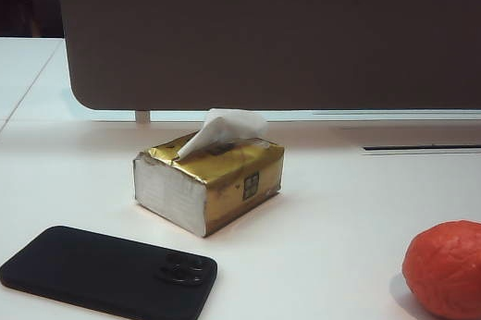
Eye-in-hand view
Input: 0.15 metres of clearance, enough for the box? Write 1 for yes and 0 for no.
Output: 1
Input: Next: overall length of the phone located at (132,279).
Output: Roughly 0.162 metres
Input: Check the length of the box.
Output: Roughly 0.157 metres
Input: How far would I have to move to get from the box located at (203,190) to the red fruit located at (455,260) in a straight line?
Output: Roughly 0.202 metres
